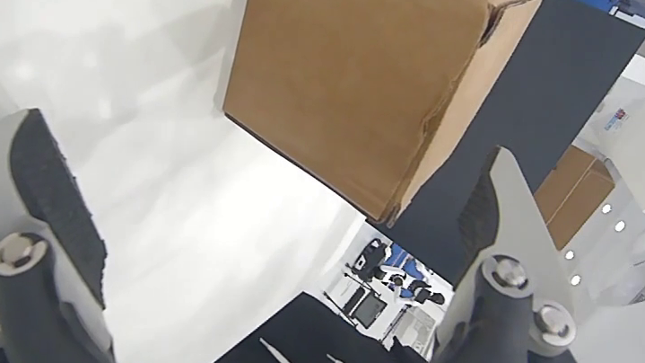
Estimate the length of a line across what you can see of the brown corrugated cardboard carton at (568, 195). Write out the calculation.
Actual size: about 13.8 cm
Edge pixels: (546, 177), (591, 214)
Size in the image = sqrt((591 - 546)^2 + (214 - 177)^2) = 58 px
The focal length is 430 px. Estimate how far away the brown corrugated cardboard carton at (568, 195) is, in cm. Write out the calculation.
Depth = focal length * actual size / size in the image = 430 * 13.8 / 58 = 102.3 cm
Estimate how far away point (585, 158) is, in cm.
99.7
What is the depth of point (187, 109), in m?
0.17
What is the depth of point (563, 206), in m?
1.04
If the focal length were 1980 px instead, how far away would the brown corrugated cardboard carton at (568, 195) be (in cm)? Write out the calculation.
Depth = focal length * actual size / size in the image = 1980 * 13.8 / 58 = 471.1 cm
